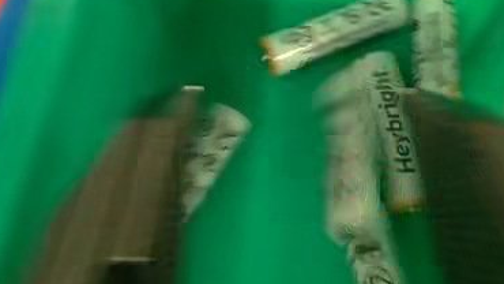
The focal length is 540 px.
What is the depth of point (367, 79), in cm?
17.0
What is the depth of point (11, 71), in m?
0.108
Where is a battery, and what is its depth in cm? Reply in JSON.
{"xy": [380, 14], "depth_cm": 18.2}
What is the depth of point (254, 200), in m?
0.174
